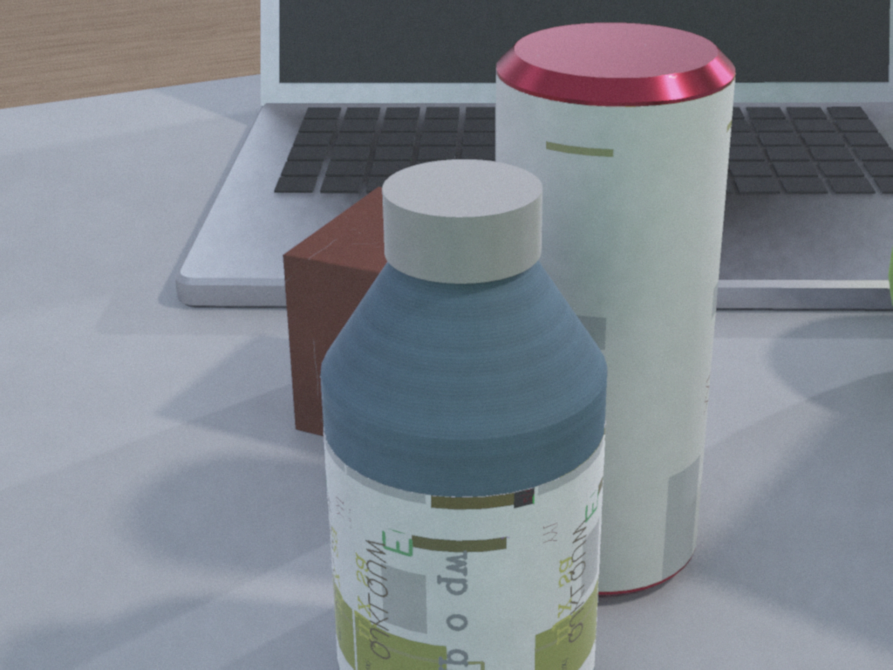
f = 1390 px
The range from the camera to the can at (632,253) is 30 cm.
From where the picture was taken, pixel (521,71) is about 30 cm away.
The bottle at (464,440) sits 25 cm from the camera.
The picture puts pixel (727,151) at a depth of 31 cm.
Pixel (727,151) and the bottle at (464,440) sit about 10 cm from each other.
